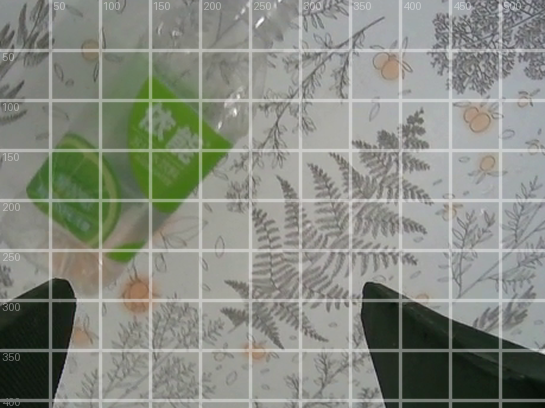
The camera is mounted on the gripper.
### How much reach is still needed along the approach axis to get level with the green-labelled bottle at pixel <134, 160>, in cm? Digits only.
6.0

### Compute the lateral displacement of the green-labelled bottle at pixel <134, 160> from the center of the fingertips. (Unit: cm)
3.3 left

